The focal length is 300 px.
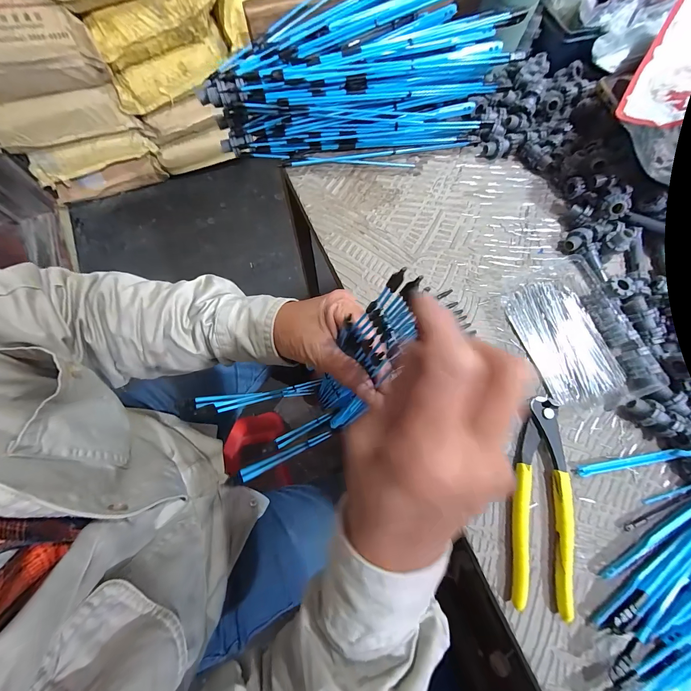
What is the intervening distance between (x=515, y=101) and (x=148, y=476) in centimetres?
57.6

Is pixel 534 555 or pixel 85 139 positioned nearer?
pixel 534 555

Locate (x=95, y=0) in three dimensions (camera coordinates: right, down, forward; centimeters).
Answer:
(-67.3, -92.9, 81.9)

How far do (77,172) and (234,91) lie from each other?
1.244m

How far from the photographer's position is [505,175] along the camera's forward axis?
1.254ft

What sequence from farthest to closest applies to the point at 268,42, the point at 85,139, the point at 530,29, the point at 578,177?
the point at 85,139, the point at 530,29, the point at 578,177, the point at 268,42

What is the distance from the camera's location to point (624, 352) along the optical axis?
0.299m

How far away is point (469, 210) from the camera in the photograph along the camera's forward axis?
36.4 centimetres

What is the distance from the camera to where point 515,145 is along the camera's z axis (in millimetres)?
379

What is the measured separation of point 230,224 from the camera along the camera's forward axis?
1305 mm

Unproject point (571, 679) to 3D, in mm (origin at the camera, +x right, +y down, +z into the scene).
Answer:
(166, 246, 224)

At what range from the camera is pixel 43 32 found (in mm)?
840

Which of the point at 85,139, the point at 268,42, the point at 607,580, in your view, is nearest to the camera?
the point at 607,580

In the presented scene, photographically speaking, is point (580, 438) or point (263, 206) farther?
point (263, 206)

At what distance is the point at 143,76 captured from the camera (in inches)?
38.99

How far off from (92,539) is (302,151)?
0.411 m

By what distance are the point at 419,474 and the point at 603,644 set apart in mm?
274

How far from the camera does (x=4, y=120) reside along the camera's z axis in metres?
0.939

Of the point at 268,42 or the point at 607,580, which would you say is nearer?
the point at 607,580

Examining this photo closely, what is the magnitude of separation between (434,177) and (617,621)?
450 millimetres

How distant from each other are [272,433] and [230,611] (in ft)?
1.668

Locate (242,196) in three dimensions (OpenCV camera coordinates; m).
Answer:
(-0.434, -0.630, 1.282)

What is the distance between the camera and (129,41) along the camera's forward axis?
92.4cm
